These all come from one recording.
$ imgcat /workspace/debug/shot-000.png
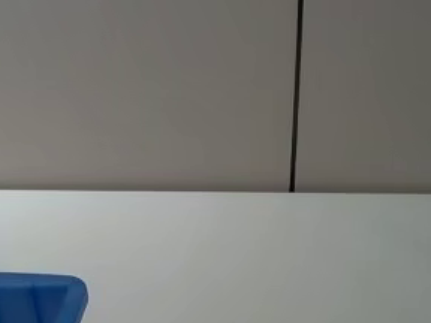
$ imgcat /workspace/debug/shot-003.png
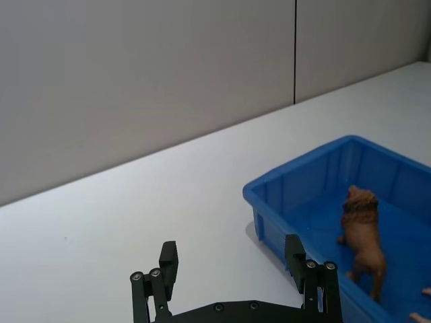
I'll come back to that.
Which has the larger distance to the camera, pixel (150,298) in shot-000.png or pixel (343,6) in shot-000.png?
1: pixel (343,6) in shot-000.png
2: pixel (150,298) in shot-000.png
1
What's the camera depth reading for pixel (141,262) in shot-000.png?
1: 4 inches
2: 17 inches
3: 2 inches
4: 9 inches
2
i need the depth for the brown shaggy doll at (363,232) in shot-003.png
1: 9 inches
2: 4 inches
1
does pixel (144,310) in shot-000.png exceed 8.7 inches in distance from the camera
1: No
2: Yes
2
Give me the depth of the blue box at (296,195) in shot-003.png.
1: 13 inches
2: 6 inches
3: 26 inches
1
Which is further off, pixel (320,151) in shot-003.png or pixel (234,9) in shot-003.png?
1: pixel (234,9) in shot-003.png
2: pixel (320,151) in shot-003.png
1
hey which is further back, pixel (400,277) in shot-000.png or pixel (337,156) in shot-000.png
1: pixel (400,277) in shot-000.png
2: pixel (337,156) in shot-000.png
2
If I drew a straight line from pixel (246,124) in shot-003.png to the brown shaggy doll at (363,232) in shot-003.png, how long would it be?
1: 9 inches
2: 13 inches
2
